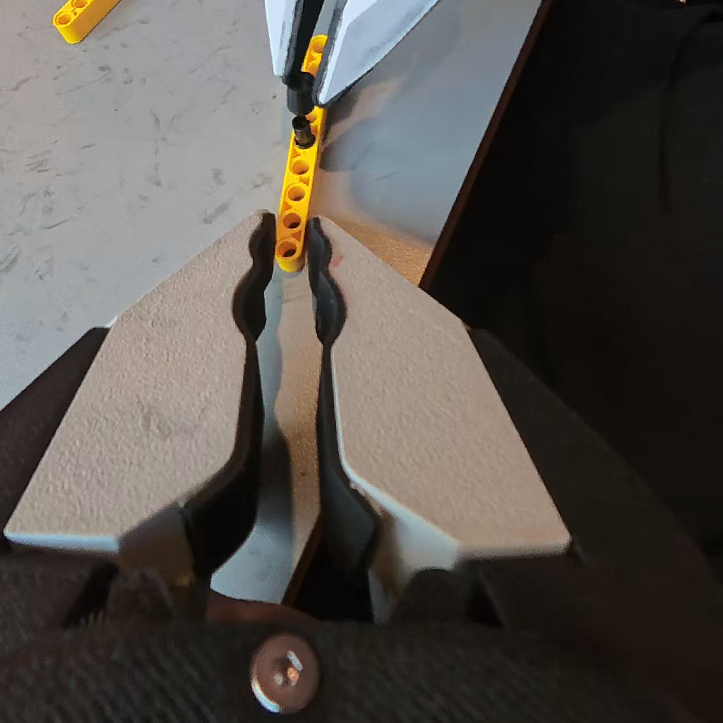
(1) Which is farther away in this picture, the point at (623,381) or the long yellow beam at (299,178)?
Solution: the point at (623,381)
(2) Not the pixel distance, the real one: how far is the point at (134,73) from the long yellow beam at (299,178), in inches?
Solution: 2.9 in
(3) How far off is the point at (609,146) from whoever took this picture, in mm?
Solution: 229 mm
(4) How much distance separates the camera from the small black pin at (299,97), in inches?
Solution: 5.3 in
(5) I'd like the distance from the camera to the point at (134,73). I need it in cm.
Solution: 16.3 cm
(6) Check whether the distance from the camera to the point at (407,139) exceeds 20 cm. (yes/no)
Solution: no
